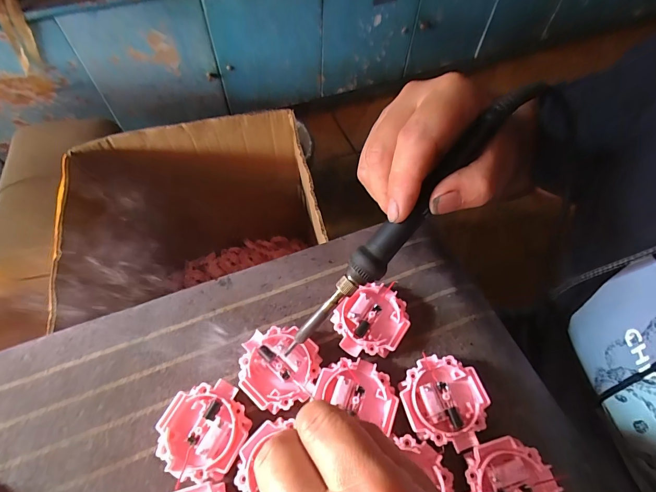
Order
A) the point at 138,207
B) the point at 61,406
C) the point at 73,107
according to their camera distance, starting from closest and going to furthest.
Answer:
the point at 61,406, the point at 138,207, the point at 73,107

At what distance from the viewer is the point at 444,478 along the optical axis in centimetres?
20.6

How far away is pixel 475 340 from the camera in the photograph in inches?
10.11

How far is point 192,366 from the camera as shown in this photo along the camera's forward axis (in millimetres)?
248

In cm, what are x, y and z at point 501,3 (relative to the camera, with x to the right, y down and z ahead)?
(64.9, -90.6, 132.1)

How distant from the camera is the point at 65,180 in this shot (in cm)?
54.8

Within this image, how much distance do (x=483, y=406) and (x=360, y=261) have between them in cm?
12.3

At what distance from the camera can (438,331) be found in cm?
25.9

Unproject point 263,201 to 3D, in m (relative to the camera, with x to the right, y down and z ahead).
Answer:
(-0.153, -0.104, 0.836)

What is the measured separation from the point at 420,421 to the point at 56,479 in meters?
0.224

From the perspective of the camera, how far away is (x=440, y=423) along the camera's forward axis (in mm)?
217

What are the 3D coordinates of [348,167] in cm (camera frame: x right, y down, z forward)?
(6.9, -27.0, 120.9)

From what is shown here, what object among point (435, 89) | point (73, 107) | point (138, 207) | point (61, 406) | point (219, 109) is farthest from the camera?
point (219, 109)

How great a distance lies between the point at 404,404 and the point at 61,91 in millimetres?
1132

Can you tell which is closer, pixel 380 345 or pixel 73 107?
pixel 380 345

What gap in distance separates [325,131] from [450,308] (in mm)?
1110

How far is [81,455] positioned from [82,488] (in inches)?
0.70

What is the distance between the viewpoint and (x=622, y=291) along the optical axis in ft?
0.786

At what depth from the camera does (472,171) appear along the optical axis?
7.35 inches

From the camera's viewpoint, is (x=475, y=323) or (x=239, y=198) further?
(x=239, y=198)

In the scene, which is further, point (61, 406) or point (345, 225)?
point (345, 225)

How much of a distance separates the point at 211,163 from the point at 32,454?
0.563 metres

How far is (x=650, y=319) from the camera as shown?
0.219 meters
